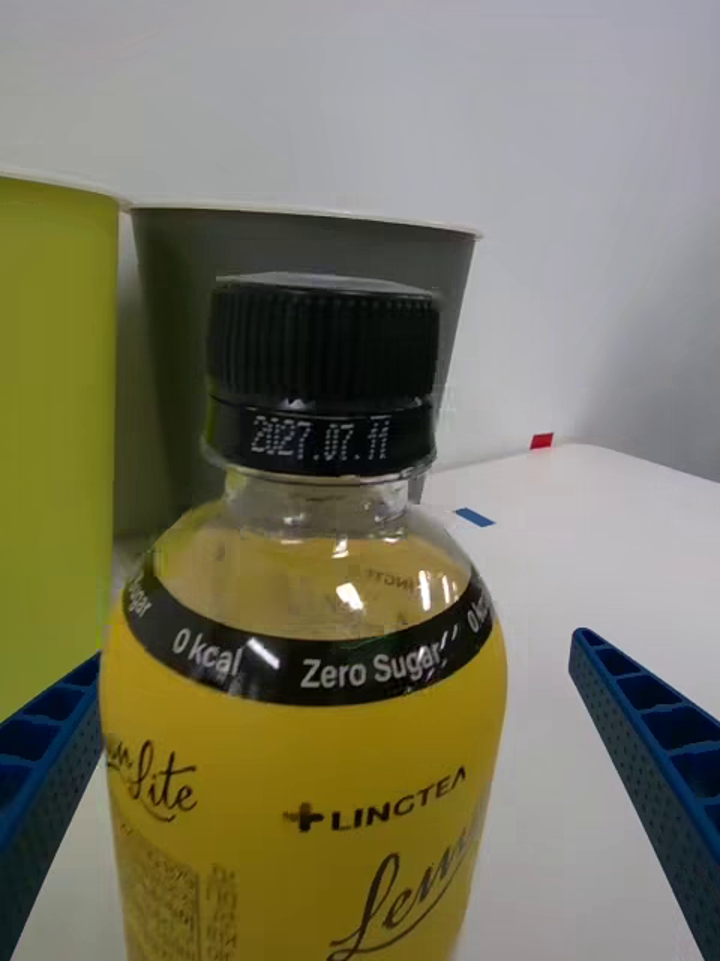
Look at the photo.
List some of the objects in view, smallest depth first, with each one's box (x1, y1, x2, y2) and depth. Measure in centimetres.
1. yellow-green cup: [0, 171, 118, 719], 20.5 cm
2. dark gray cup: [132, 206, 477, 514], 27.3 cm
3. blue tape: [454, 508, 495, 527], 53.8 cm
4. red tape: [530, 432, 554, 450], 72.6 cm

